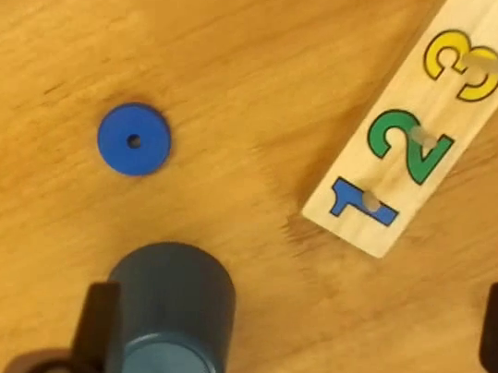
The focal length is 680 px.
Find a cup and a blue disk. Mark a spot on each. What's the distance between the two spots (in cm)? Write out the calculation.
Cup: at (180, 313), depth ≈ 33.4 cm
Blue disk: at (118, 140), depth ≈ 35.3 cm
Offset in the image plane ≈ 9.4 cm
Depth offset = 35.3 - 33.4 = 1.9 cm
Distance = √(offset in the image plane² + depth offset²) = √(9.4² + 1.9²) = 9.6 cm
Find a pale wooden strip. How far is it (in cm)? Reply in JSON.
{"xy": [453, 114], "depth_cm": 34.7}
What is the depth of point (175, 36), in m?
0.336
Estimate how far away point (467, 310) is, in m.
0.392
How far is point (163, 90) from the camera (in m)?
0.346
